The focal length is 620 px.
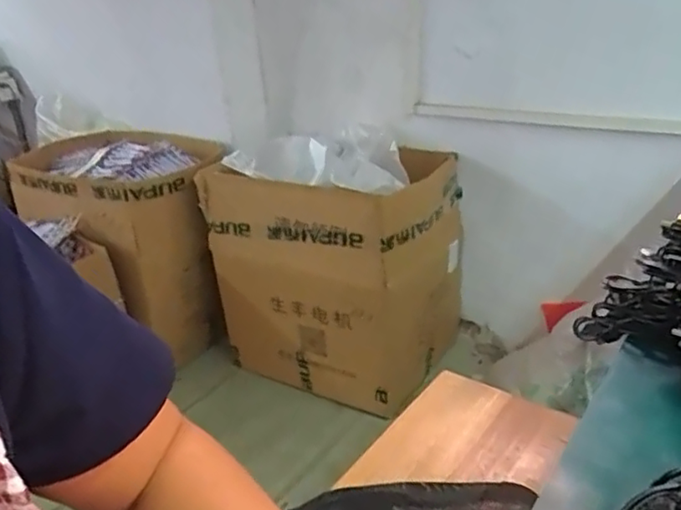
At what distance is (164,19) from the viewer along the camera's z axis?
1.877m

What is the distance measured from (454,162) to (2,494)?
1397 mm

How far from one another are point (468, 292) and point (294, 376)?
20.90 inches

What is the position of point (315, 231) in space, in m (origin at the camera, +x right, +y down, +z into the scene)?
(-0.057, -0.055, 1.428)

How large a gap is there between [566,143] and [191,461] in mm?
1170

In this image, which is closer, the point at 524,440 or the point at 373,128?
the point at 524,440

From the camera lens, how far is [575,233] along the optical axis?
150.2cm

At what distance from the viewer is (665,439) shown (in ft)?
1.558

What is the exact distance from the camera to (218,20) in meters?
1.761

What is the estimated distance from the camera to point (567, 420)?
76.8 cm

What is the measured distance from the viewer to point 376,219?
131.9 cm

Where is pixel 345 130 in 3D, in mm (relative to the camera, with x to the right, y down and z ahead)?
(14, -329, 1632)

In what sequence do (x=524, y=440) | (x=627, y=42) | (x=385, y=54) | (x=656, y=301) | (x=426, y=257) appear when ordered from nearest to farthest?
(x=656, y=301)
(x=524, y=440)
(x=627, y=42)
(x=426, y=257)
(x=385, y=54)

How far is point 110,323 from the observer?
308 mm

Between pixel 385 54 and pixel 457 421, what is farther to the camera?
pixel 385 54

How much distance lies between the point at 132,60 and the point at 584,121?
1437mm

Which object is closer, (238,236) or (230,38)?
(238,236)

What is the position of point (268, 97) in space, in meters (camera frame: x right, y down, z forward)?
(-0.209, -0.460, 1.812)

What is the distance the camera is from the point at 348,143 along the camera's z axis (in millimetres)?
1618

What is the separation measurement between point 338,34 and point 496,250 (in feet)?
2.318

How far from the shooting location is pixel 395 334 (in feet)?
4.671

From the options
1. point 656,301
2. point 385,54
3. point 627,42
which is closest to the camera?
point 656,301

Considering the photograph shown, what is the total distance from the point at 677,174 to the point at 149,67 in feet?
5.085
